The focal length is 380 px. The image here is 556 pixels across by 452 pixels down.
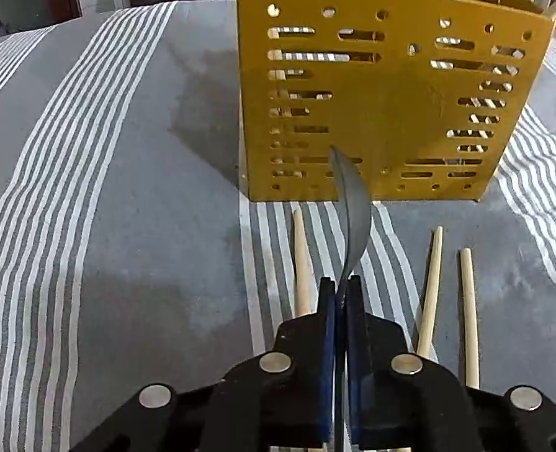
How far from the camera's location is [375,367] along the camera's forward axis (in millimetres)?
77

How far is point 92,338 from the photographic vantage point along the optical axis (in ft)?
0.552

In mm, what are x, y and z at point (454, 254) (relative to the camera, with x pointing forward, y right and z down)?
(198, 98, 17)

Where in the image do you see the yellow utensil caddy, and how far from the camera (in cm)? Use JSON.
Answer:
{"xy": [388, 91], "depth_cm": 16.5}

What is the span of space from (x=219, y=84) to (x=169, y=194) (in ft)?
0.396

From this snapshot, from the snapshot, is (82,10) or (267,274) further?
(82,10)

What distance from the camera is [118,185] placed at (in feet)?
0.750

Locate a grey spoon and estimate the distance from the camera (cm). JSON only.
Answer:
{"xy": [354, 215], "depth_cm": 11.7}

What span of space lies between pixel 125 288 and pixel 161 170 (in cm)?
8.4

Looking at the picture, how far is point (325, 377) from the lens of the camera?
0.078 meters

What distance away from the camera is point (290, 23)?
141 mm

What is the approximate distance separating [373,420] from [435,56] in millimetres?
150

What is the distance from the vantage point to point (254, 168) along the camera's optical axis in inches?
8.13

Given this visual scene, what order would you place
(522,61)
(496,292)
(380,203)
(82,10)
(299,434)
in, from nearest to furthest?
(299,434) → (522,61) → (496,292) → (380,203) → (82,10)

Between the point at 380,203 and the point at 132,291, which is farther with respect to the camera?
the point at 380,203

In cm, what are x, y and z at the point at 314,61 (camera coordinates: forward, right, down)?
(15.5, 1.4, -7.1)

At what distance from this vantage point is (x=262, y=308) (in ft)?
0.598

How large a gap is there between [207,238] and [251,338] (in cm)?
6.1

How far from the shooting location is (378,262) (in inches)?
7.71
